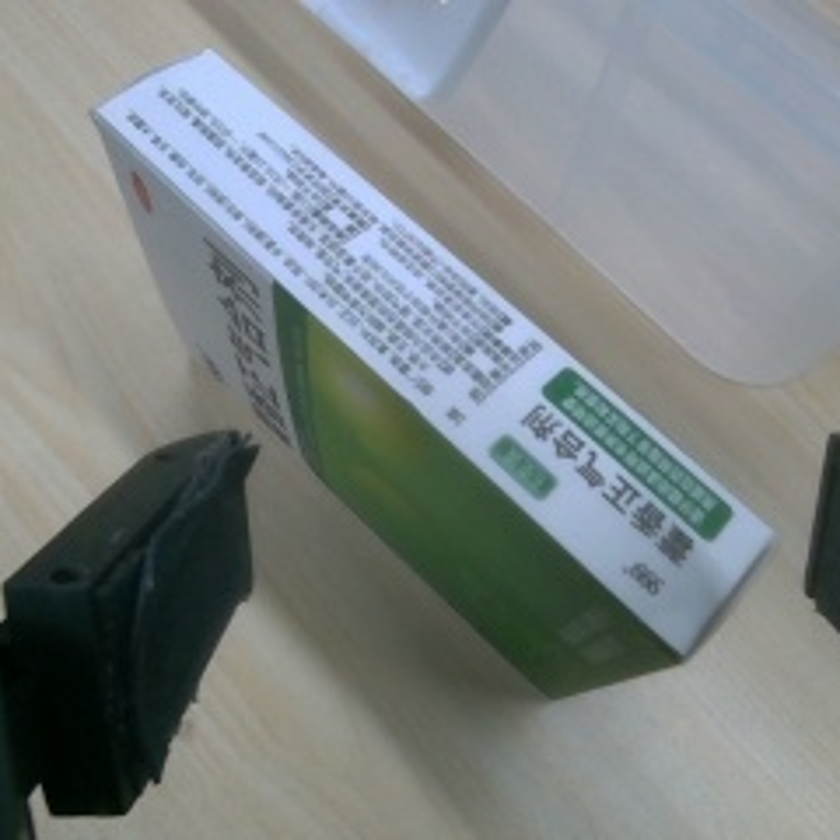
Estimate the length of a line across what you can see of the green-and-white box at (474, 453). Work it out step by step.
Physical span ≈ 13.9 cm
Edges: (95, 128), (698, 645)
Apparent span = √((698 − 95)² + (645 − 128)²) = 794 px
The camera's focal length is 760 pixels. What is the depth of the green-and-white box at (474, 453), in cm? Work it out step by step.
Depth = focal length × physical span ÷ apparent span = 760 × 13.9 ÷ 794 = 13.3 cm
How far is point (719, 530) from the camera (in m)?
0.116
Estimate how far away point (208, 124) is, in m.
0.137
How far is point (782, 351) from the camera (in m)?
0.224
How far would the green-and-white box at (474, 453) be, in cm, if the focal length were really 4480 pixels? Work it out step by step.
Depth = focal length × physical span ÷ apparent span = 4480 × 13.9 ÷ 794 = 78.4 cm
